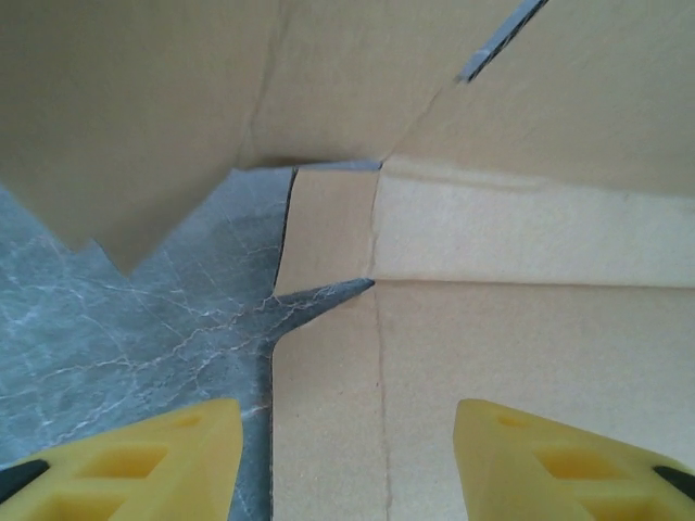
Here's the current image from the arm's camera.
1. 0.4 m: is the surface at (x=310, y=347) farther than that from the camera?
No
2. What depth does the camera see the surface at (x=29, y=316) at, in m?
0.137 m
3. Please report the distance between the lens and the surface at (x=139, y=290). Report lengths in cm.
14.9 cm
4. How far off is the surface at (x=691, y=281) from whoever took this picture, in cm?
24.2 cm
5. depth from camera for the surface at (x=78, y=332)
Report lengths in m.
0.140 m
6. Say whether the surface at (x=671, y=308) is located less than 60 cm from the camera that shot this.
Yes
